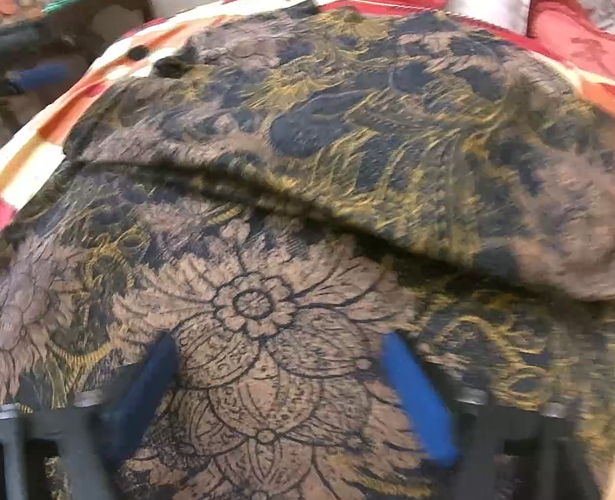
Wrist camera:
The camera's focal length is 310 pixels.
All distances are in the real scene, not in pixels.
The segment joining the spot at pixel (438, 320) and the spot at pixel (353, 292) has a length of 37mm.
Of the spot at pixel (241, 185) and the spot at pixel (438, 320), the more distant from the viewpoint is the spot at pixel (241, 185).
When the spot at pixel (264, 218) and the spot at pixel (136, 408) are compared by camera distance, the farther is the spot at pixel (264, 218).
